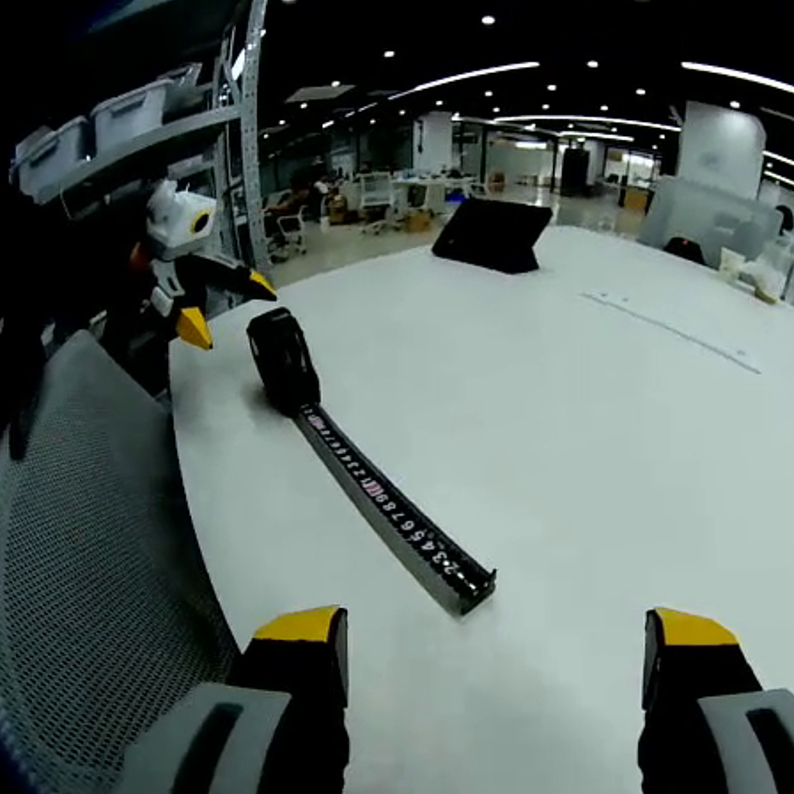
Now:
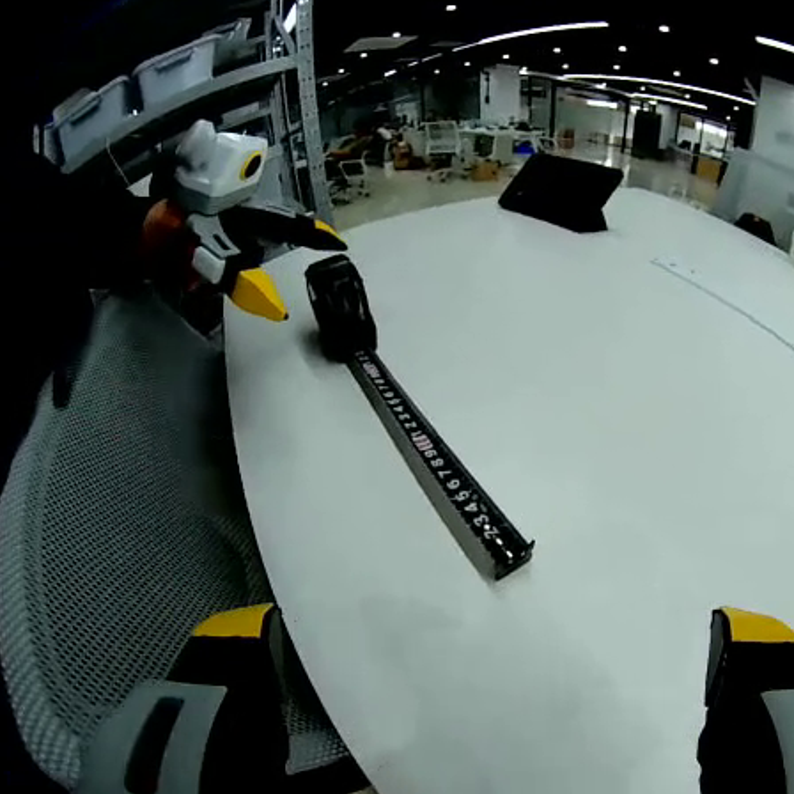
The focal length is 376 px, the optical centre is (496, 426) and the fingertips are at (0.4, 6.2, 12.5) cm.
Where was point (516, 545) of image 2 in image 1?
[478, 577]
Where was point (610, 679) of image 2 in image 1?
[579, 698]
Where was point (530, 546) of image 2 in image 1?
[492, 576]
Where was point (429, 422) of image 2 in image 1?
[378, 468]
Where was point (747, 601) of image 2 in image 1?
[690, 603]
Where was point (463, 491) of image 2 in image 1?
[418, 531]
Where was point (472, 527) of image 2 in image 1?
[431, 565]
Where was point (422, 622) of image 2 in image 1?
[392, 663]
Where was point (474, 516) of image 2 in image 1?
[432, 554]
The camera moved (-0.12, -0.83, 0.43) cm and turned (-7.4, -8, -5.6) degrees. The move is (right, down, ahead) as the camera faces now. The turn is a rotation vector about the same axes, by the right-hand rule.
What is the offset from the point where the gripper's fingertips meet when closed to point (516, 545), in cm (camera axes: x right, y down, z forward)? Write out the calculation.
Same point in image 1: (478, 577)
Lens distortion: too large to triangulate
Depth ≈ 19.6 cm
Right of the camera ≈ 1.1 cm
Down from the camera ≈ 6.4 cm
From the fingertips = (right, down, depth) − fingertips = (1.1, 6.4, 19.6) − (0.4, 6.2, 12.5) = (0.7, 0.2, 7.1) cm
Would the fingertips close on that exact spot? no
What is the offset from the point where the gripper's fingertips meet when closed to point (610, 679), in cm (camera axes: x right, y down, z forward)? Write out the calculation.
Same point in image 1: (579, 698)
Lens distortion: too large to triangulate
Depth ≈ 15.6 cm
Right of the camera ≈ 5.9 cm
Down from the camera ≈ 13.1 cm
From the fingertips = (right, down, depth) − fingertips = (5.9, 13.1, 15.6) − (0.4, 6.2, 12.5) = (5.5, 6.9, 3.1) cm
Would the fingertips close on that exact spot? no
